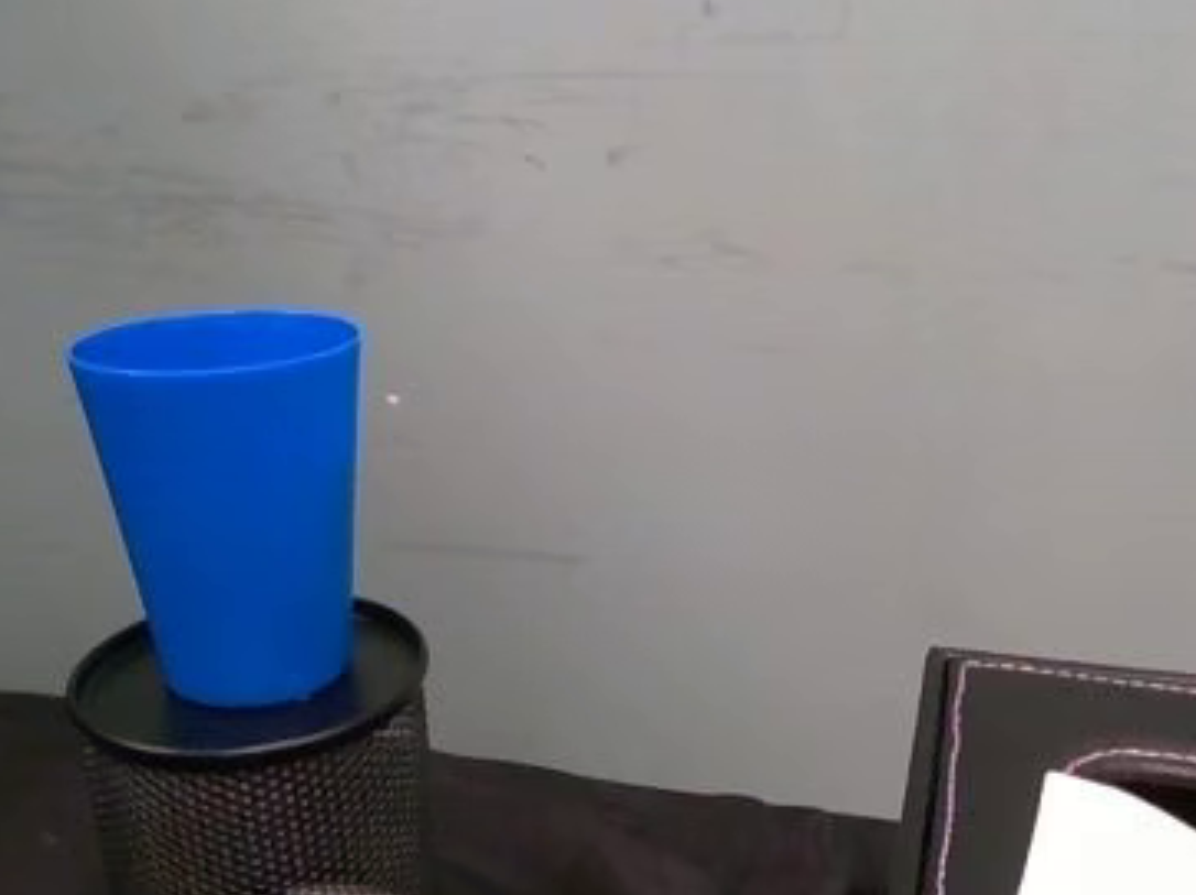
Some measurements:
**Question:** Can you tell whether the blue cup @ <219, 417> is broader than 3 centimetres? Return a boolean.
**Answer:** true

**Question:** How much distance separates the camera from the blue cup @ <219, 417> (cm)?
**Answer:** around 26.8 centimetres

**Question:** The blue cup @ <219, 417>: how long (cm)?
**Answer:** around 9.7 centimetres

